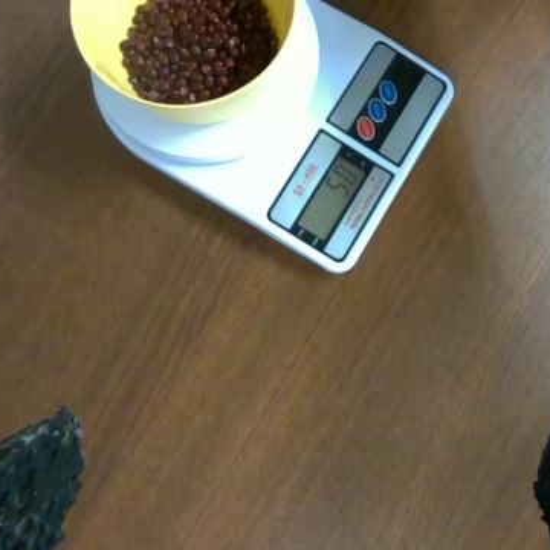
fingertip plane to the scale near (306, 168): 238 mm.
